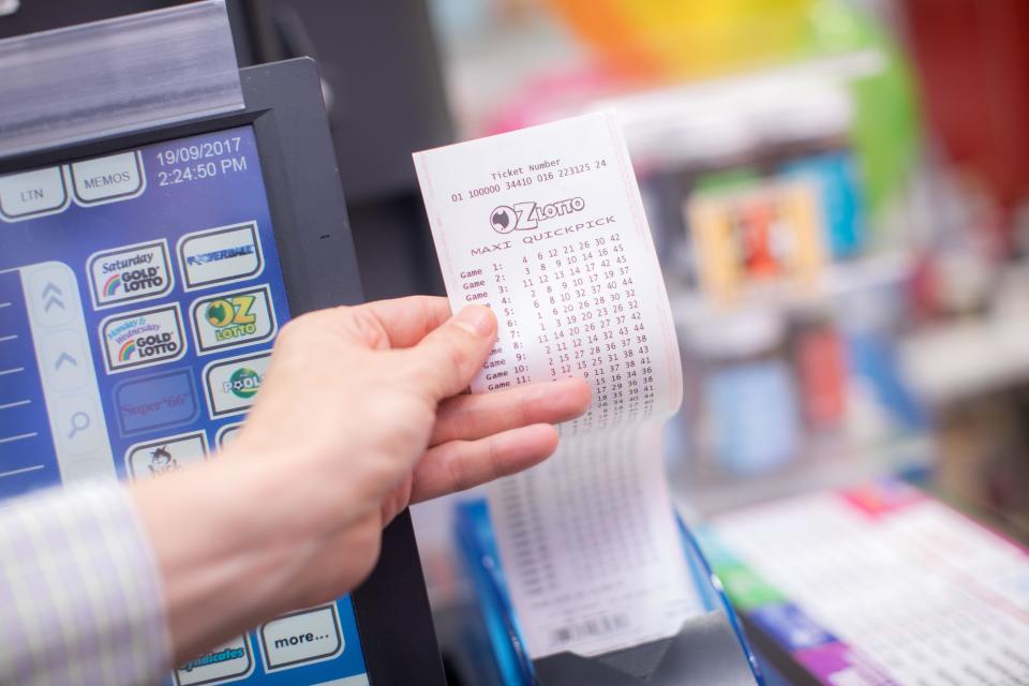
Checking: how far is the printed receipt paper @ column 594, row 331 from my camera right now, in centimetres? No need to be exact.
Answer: 47 centimetres.
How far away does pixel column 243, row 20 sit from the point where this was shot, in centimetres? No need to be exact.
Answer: 60 centimetres.
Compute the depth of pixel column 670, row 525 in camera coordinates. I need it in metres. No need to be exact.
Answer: 0.53 metres.
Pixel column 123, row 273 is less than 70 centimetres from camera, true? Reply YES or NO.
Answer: YES.
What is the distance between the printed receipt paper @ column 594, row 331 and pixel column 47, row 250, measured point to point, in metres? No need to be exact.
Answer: 0.21 metres.
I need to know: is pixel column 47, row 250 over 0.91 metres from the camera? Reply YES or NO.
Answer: NO.
